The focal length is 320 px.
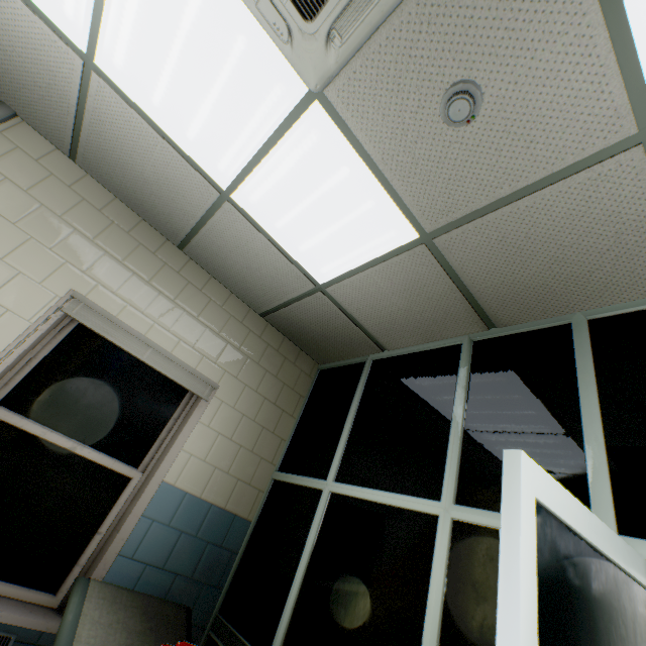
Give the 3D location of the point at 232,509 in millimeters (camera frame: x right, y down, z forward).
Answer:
(-786, 1620, 2811)

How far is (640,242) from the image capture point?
1593 mm

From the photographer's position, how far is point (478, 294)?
2186mm

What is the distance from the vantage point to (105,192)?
2.71 m

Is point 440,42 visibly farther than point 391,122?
No

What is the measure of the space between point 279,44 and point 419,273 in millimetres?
1469

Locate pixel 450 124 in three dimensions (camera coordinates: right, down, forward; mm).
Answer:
(573, -890, 1449)

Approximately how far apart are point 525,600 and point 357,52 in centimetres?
194

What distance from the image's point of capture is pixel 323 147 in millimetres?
1785

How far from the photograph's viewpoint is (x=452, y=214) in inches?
71.6

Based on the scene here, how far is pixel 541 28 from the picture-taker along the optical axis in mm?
1166

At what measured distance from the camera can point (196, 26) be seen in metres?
1.55

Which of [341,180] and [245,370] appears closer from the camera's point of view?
[341,180]

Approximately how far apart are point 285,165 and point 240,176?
372mm

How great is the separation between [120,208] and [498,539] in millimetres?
3511

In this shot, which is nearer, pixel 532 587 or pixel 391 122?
pixel 532 587

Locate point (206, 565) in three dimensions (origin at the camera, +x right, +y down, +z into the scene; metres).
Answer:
(-0.93, 1.94, 2.58)

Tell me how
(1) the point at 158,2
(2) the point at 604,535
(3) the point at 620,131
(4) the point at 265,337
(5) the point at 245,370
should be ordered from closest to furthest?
(2) the point at 604,535, (3) the point at 620,131, (1) the point at 158,2, (5) the point at 245,370, (4) the point at 265,337

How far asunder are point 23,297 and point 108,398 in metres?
0.91

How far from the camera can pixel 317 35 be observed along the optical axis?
4.44 feet

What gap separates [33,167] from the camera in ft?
7.96

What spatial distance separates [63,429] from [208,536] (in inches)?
54.7

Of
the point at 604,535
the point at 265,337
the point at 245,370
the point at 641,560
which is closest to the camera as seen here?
the point at 604,535
